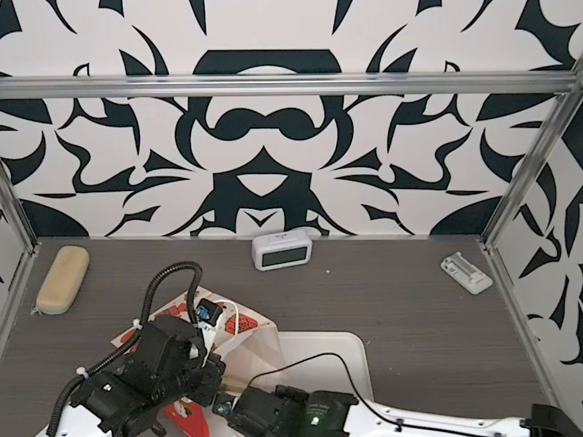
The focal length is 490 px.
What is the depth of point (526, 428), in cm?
46.2
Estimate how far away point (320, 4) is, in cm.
85.3
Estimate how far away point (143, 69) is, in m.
0.937
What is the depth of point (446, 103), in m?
1.003
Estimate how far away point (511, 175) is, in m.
1.141
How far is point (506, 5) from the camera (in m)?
0.858
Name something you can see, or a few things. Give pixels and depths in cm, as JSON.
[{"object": "white digital clock", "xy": [278, 250], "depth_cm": 113.0}, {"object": "small white device", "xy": [459, 267], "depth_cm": 116.2}, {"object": "beige glasses case", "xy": [60, 285], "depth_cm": 110.3}]
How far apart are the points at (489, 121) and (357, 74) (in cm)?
31.2
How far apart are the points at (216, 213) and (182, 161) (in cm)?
16.6
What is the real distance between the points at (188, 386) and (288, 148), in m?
0.637
